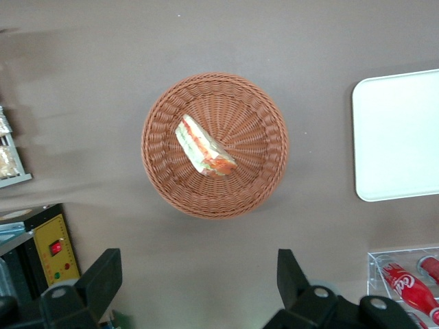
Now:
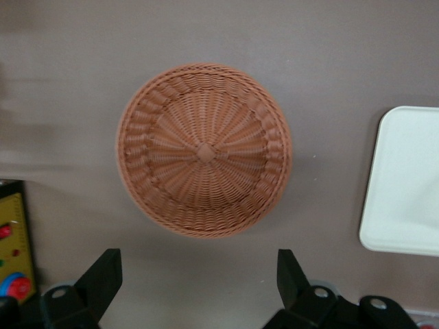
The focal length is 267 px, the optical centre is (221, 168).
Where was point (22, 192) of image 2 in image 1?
[63, 213]
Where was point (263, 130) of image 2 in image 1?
[260, 119]
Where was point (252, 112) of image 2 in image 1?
[248, 106]
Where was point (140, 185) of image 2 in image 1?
[167, 184]
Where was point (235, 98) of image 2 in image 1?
[232, 97]
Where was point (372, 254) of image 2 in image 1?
[370, 205]
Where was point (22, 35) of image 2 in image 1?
[46, 80]
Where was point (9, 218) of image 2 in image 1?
[57, 236]
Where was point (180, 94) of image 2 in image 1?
[186, 103]
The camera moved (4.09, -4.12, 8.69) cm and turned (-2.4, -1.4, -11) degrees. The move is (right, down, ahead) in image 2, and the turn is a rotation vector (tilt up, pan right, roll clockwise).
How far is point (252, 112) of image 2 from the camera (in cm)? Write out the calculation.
Same point in image 1: (248, 106)
Lens distortion: small
With the camera's turn undone = (248, 106) rotated by (2.4, 1.4, 11) degrees = (267, 101)
Parallax in x = 267 − 252 = 15 px
Pixels from centre = 267 − 221 = 46 px
Depth = (focal length × move right − pixels from centre × move ahead) ÷ parallax = (267 × 4.09 − 46 × 8.69) ÷ 15 = (1092.03 − 399.74) ÷ 15 = 692.29 ÷ 15 = 46.2 cm
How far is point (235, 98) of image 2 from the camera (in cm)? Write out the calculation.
Same point in image 1: (232, 97)
Lens distortion: small
With the camera's turn undone = (232, 97) rotated by (2.4, 1.4, 11) degrees = (253, 89)
Parallax in x = 253 − 235 = 18 px
Pixels from centre = 253 − 221 = 32 px
Depth = (focal length × move right − pixels from centre × move ahead) ÷ parallax = (267 × 4.09 − 32 × 8.69) ÷ 18 = (1092.03 − 278.08) ÷ 18 = 813.95 ÷ 18 = 45.2 cm
